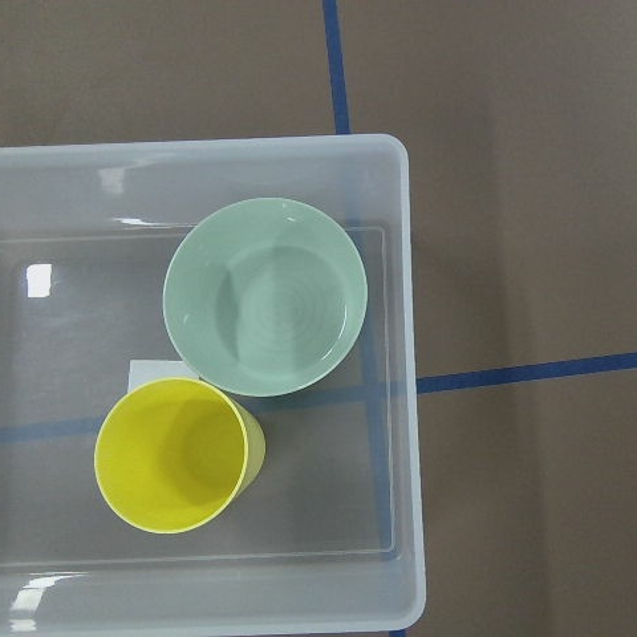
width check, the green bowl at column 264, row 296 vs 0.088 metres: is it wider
yes
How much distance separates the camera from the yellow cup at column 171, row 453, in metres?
0.373 metres, roughly.
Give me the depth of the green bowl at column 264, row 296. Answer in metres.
It's roughly 0.407 metres from the lens.
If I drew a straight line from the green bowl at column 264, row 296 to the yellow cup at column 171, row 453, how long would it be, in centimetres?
Straight line: 11.3 centimetres.
